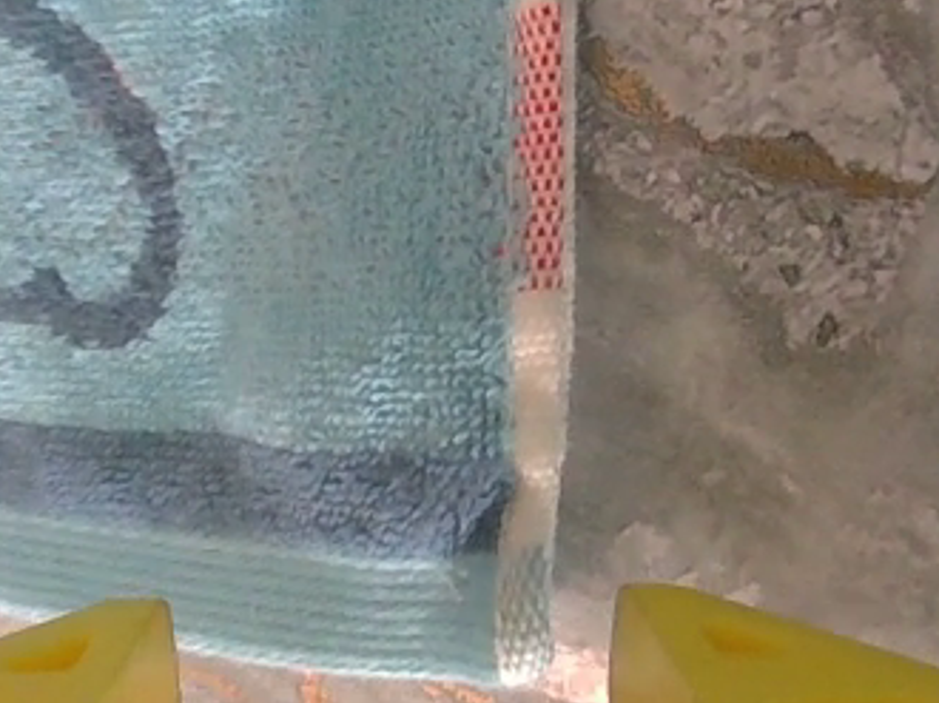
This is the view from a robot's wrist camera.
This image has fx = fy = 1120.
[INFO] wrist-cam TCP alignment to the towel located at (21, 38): left: 46 mm and up: 34 mm
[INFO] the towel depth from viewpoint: 138 mm
